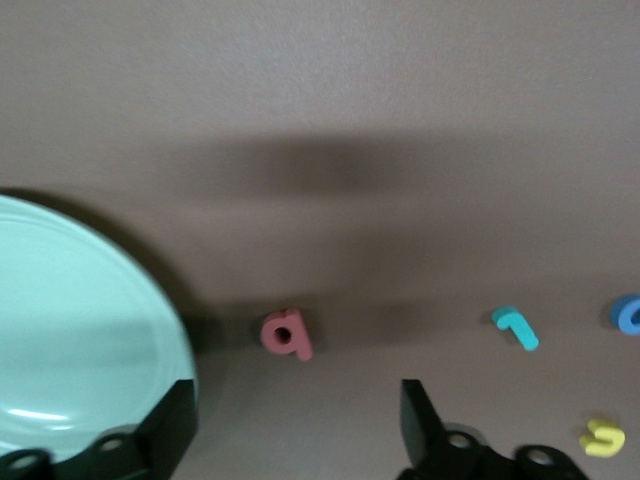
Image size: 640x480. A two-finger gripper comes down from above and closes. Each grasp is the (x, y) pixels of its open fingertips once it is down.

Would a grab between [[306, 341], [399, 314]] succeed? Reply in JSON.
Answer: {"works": false, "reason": "finger_hits_object"}

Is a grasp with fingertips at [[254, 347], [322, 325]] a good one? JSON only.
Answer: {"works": true}

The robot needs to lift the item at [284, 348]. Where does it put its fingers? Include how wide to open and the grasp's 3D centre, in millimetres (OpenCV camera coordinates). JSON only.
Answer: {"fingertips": [[246, 342], [328, 326]], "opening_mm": 50, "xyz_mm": [-21, 53, 228]}

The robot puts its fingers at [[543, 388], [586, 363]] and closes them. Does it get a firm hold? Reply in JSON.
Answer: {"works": false, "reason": "misses"}

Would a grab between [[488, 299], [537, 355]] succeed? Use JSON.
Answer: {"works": true}

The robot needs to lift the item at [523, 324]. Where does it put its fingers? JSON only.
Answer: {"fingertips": [[473, 310], [557, 334]]}

